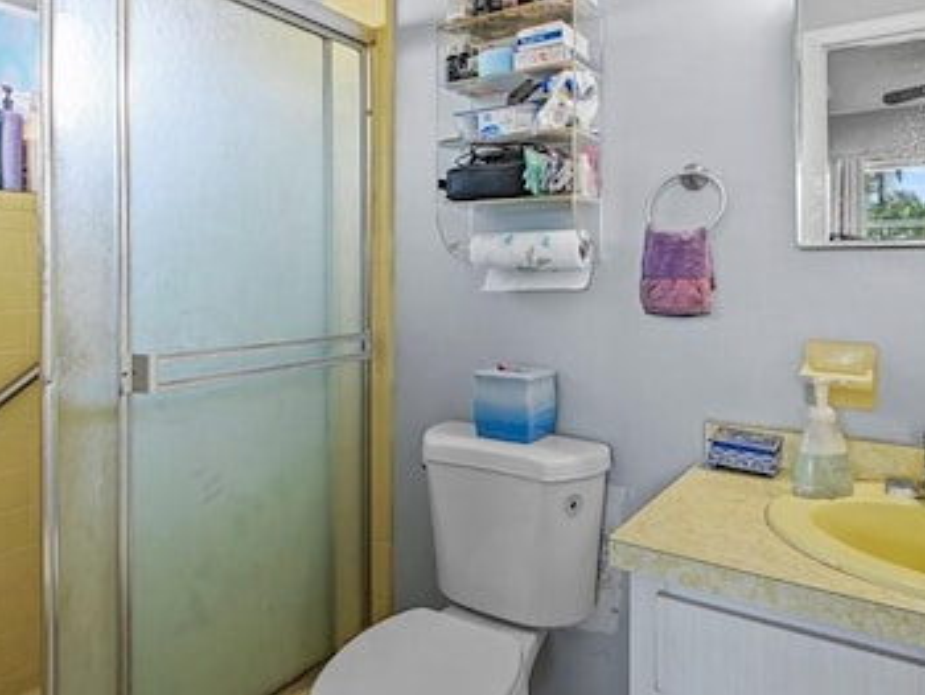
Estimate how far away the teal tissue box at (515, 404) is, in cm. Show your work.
Endpoints: (472, 403), (558, 403)
Physical size: about 19.6 cm
Size in the image = 558 - 472 = 86 px
Focal length: about 690 px
Depth = focal length * physical size / size in the image = 690 * 19.6 / 86 = 157.3 cm
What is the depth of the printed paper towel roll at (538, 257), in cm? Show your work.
Endpoints: (469, 260), (594, 258)
Physical size: about 29.2 cm
Size in the image = sqrt((594 - 469)^2 + (260 - 258)^2) = 125 px
Depth = focal length * physical size / size in the image = 690 * 29.2 / 125 = 161.2 cm
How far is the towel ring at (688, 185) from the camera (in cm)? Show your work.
Endpoints: (646, 204), (728, 203)
Physical size: about 17.4 cm
Size in the image = sqrt((728 - 646)^2 + (204 - 203)^2) = 82 px
Depth = focal length * physical size / size in the image = 690 * 17.4 / 82 = 146.4 cm
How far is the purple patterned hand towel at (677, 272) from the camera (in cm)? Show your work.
Endpoints: (677, 229), (677, 318)
Physical size: about 18.5 cm
Size in the image = 318 - 229 = 89 px
Depth = focal length * physical size / size in the image = 690 * 18.5 / 89 = 143.4 cm
